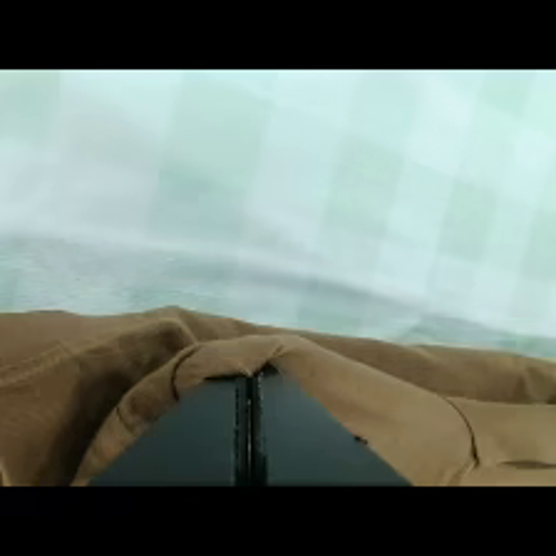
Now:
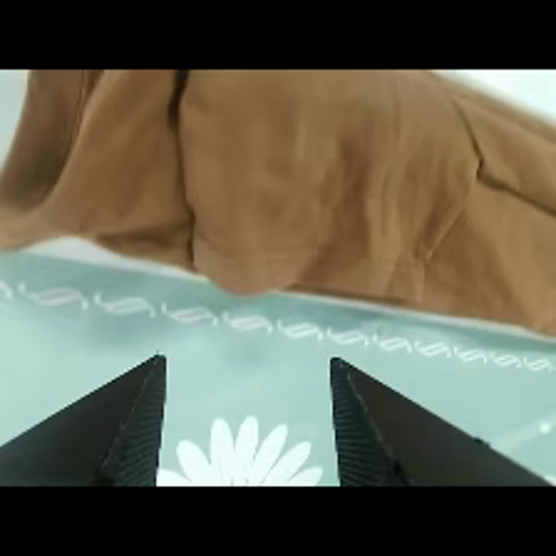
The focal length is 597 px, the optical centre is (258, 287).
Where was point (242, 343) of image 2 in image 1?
out of view
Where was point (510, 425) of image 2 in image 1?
out of view
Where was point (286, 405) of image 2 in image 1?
out of view
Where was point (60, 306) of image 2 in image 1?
out of view
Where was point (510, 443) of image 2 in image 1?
out of view
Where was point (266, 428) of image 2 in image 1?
out of view
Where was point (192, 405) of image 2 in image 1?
out of view
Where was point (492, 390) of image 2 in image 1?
out of view
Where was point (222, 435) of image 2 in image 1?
out of view
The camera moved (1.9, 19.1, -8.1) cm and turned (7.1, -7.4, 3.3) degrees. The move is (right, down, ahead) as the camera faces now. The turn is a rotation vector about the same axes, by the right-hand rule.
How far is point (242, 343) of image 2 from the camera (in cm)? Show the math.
Match in image 1: out of view, so can't triangulate
Depth by eye: about 32.8 cm
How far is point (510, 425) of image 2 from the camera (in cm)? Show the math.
Match in image 1: out of view, so can't triangulate
Depth by eye: about 42.7 cm
